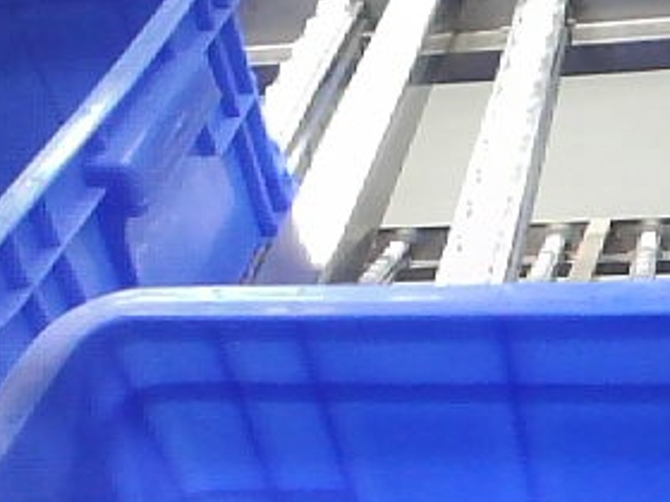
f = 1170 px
<question>What's the range from the camera to pixel x=163, y=127?</question>
<answer>Around 21.3 inches</answer>
<question>What's the range from the camera to pixel x=498, y=221?</question>
<answer>Around 26.5 inches</answer>
<question>What's the range from the camera to pixel x=463, y=206?</question>
<answer>Around 27.5 inches</answer>
<question>What's the range from the camera to pixel x=525, y=225?</question>
<answer>Around 26.9 inches</answer>
<question>What's the range from the camera to pixel x=376, y=307?</question>
<answer>Around 13.5 inches</answer>
